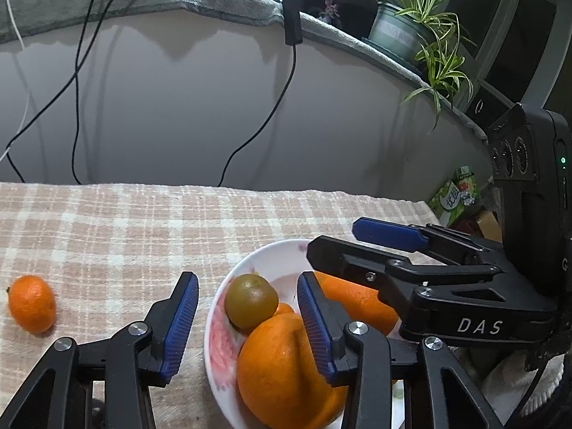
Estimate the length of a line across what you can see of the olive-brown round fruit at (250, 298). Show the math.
True size ≈ 3.2 cm
Opposite edges: (226, 314), (271, 286)
Size in pixels = √((271 − 226)² + (314 − 286)²) = 53 px
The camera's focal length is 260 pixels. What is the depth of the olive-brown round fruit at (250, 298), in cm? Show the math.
Distance = focal length × true size / size in pixels = 260 × 3.2 / 53 = 15.7 cm
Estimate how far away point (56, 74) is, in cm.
24.6
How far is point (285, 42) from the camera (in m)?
0.28
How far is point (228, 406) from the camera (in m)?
0.11
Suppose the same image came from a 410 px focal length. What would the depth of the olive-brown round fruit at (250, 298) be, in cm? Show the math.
Distance = focal length × true size / size in pixels = 410 × 3.2 / 53 = 24.8 cm
